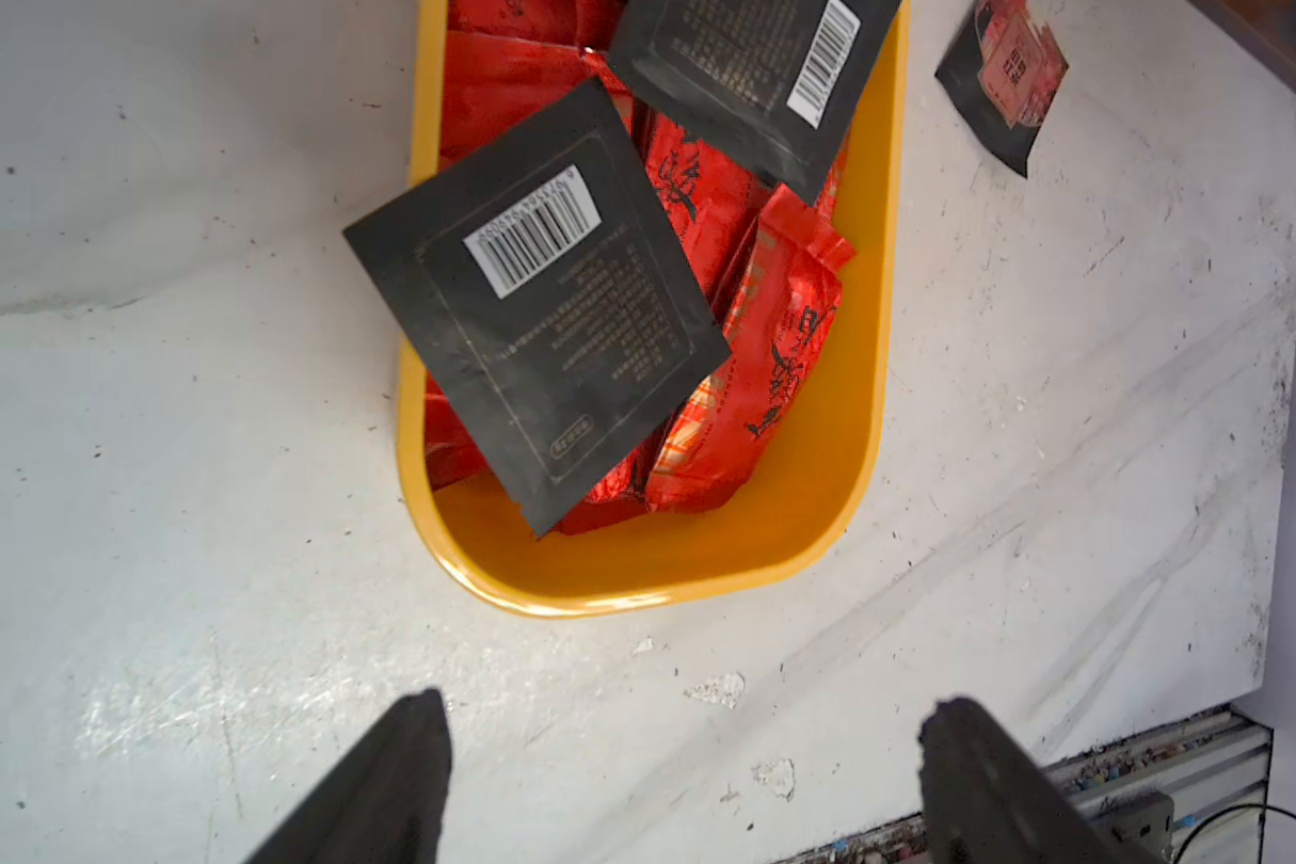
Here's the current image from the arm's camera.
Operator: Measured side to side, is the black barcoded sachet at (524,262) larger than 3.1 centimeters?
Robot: Yep
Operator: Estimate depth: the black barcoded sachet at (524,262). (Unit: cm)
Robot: 18.0 centimeters
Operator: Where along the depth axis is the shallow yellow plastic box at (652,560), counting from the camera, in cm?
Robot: 22.8 centimeters
